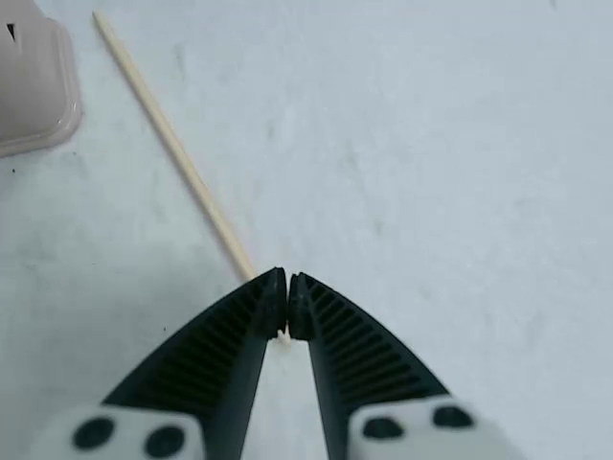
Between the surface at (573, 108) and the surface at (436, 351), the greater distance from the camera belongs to the surface at (573, 108).
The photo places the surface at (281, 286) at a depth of thirteen centimetres.
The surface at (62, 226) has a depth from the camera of twenty centimetres.
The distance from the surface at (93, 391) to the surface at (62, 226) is seven centimetres.
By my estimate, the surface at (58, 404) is eighteen centimetres from the camera.
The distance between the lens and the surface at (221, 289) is nineteen centimetres.
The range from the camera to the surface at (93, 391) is eighteen centimetres.
